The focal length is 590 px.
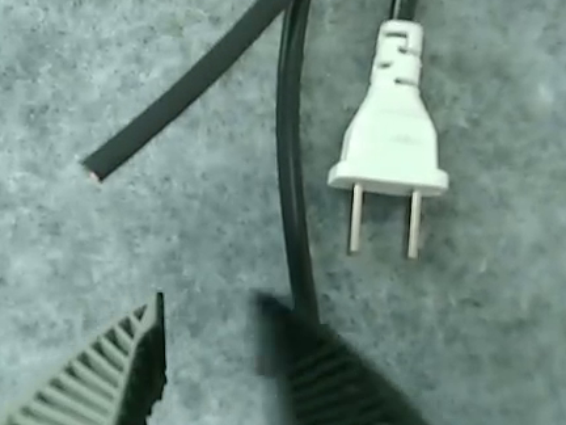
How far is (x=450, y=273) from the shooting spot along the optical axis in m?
0.15

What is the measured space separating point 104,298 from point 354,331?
6.2cm

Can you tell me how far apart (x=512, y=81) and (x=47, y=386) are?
12.3 cm

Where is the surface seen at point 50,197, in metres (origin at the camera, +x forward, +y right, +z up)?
(0.141, -0.057, 0.004)

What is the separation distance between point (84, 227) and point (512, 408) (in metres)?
0.11

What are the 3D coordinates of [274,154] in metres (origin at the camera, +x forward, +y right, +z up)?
(0.146, -0.002, 0.014)

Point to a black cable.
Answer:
(294, 155)

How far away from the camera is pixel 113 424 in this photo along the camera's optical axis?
87 mm

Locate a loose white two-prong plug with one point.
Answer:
(391, 142)

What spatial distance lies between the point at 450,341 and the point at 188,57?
95 mm

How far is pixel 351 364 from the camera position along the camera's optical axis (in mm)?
103

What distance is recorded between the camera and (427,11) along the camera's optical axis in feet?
0.48

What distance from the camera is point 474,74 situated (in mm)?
148

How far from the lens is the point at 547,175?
0.15 metres

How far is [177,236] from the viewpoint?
0.473 ft

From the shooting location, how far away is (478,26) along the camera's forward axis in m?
0.15
